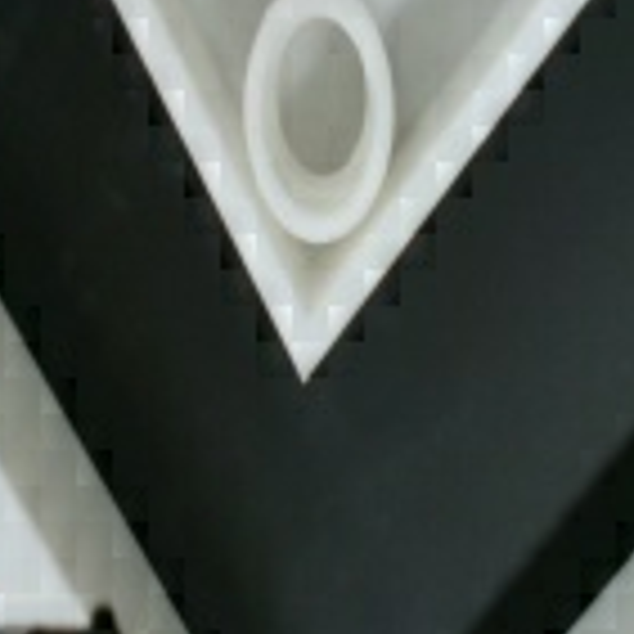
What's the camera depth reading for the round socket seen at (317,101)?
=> 17.6 cm
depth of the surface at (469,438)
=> 19.4 cm
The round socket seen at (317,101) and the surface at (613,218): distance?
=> 8.0 cm
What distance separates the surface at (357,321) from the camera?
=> 18.9 cm
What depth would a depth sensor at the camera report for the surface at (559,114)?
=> 17.8 cm
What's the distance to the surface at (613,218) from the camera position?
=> 18.2 cm
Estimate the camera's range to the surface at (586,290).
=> 18.6 cm
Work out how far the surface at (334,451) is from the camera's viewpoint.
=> 19.6 cm
